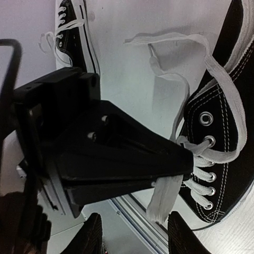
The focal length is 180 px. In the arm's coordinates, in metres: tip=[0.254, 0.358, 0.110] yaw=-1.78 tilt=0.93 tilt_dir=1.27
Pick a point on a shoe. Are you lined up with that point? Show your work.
Shoe: pixel (245, 105)
Going straight down, the gripper lands at: (205, 174)
Error right in the picture ≈ 0.016 m
Error up in the picture ≈ 0.058 m
Picture right, in the arm's axes = (cos(yaw), sin(yaw)) = (cos(-1.78), sin(-1.78)) = (-0.208, -0.978)
Picture up, in the arm's axes = (-sin(yaw), cos(yaw)) = (0.978, -0.208)
Move = error right * picture right + error up * picture up = 0.016 * (-0.208, -0.978) + 0.058 * (0.978, -0.208) = (0.053, -0.028) m
New position = tip + move = (0.254, 0.358) + (0.053, -0.028) = (0.307, 0.330) m
Distance to move = sqrt(0.053^2 + (-0.028)^2) = 0.060 m
Lined up (within 0.02 m)? 0.060 >= 0.02, so no
